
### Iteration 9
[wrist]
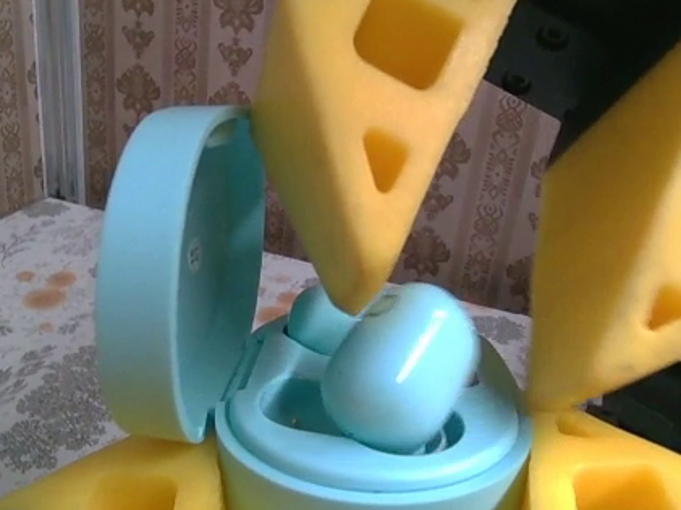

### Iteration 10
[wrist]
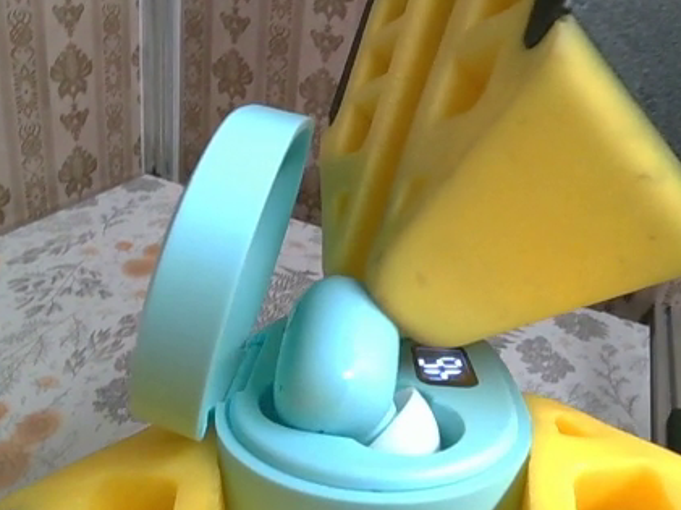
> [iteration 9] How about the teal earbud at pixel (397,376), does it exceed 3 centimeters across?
no
